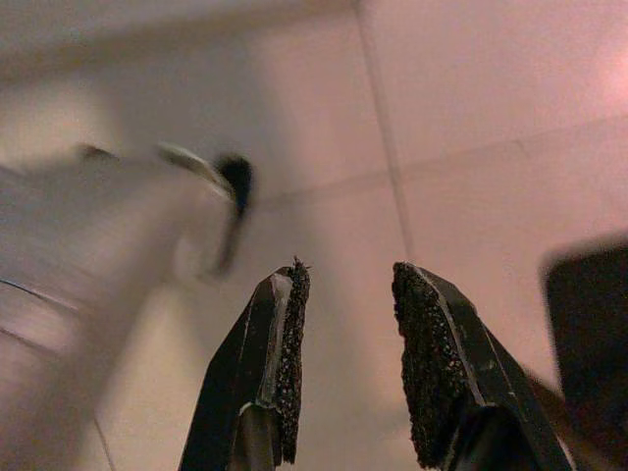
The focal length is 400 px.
Q: Find the depth of the spot at pixel column 510, row 145. I need it in metres. Format: JSON
A: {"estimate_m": 0.67}
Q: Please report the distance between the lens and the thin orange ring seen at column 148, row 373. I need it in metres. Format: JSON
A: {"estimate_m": null}
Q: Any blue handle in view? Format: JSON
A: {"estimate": false}
Q: Locate a pale tiled floor and estimate the distance from the camera (metres). Format: JSON
A: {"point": [471, 148], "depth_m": 0.67}
Q: Is the spot at pixel column 257, row 395 further back in the scene than the spot at pixel column 513, row 154? Format: JSON
A: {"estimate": false}
